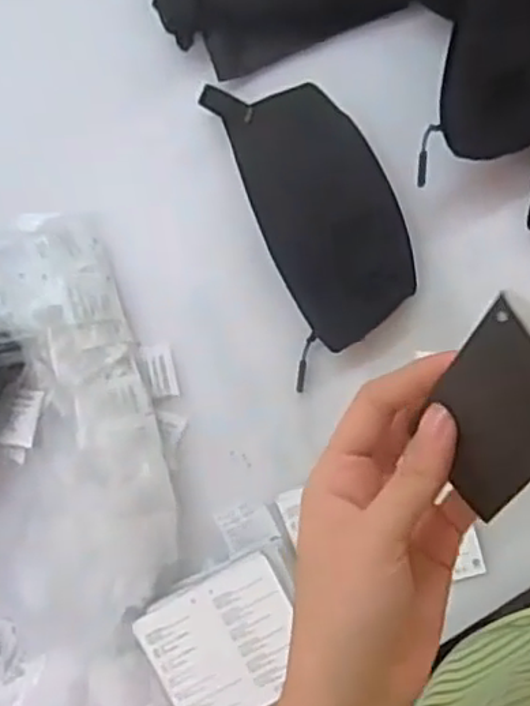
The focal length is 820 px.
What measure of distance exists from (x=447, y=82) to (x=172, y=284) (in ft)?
0.807

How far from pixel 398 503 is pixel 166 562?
34.4 cm

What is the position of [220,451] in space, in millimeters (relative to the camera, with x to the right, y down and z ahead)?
(-32, 75, 620)

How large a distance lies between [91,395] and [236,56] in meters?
0.276

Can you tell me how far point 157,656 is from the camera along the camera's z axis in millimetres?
544

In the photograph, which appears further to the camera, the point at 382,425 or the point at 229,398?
the point at 229,398

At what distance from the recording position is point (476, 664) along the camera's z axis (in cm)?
51.9

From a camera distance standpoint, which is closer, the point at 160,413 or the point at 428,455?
the point at 428,455

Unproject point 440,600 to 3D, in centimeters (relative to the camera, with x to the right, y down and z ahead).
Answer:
(7.0, 9.8, 31.3)

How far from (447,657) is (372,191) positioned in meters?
0.334

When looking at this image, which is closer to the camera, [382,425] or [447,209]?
[382,425]

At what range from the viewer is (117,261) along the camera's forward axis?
0.642 metres

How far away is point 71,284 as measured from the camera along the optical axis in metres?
0.622

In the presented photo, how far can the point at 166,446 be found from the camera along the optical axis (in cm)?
62.2

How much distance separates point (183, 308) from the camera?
0.633m

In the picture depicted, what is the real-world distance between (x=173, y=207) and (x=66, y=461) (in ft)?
0.662

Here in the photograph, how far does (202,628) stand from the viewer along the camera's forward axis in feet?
1.773

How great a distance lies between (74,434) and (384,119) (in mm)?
314

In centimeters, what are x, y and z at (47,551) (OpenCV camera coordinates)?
(-14.0, 13.1, 54.8)

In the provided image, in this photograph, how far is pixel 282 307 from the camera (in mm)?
613

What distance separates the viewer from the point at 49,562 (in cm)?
54.5
